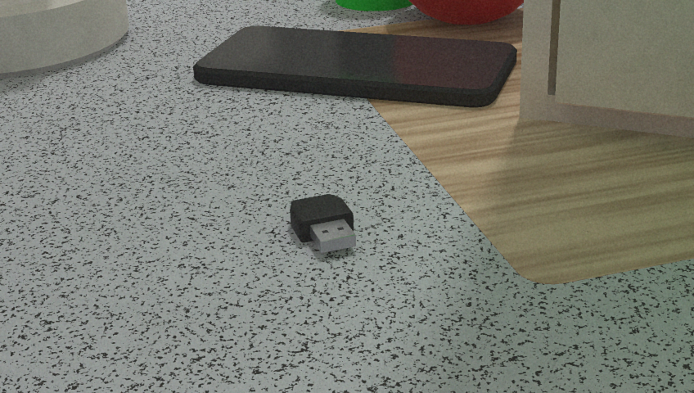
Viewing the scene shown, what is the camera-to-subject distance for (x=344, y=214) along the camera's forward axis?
13.72 inches

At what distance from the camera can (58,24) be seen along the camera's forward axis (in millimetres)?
503

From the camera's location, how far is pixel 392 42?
1.663ft

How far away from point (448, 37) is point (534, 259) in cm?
22.8

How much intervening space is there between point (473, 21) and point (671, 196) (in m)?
0.198

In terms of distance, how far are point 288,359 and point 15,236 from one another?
12.4cm

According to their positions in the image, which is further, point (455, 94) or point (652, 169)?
point (455, 94)

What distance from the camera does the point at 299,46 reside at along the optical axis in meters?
0.506

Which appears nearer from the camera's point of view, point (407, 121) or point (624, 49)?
point (624, 49)

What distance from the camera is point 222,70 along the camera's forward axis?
1.576ft

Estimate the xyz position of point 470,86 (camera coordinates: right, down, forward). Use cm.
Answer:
(5.3, -4.7, 45.0)

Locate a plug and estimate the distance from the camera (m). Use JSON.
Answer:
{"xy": [323, 222], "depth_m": 0.347}

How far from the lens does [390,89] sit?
1.497 feet

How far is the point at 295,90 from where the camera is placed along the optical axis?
1.546 ft

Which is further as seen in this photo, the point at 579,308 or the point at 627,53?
the point at 627,53

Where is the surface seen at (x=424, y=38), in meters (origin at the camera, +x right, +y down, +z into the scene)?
(0.038, -0.077, 0.511)

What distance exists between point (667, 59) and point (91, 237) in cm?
21.9

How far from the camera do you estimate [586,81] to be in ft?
1.338
